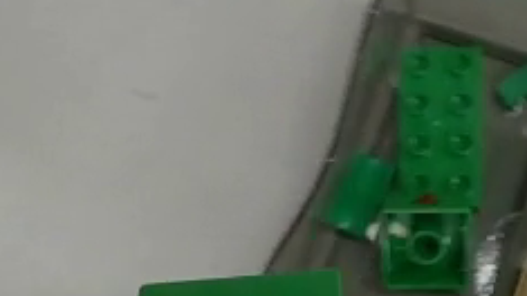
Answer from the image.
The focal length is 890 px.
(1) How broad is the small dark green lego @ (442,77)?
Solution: Something like 3.2cm.
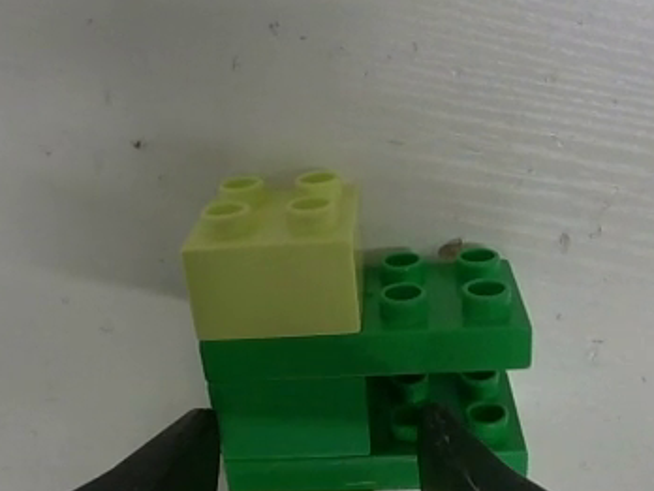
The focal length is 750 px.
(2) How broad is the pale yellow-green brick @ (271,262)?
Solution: Something like 3.1cm.
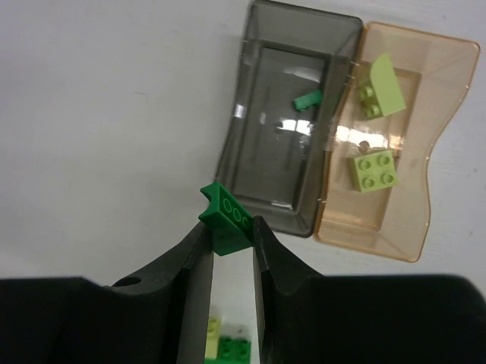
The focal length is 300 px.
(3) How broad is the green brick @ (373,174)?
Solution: Something like 3.5cm.
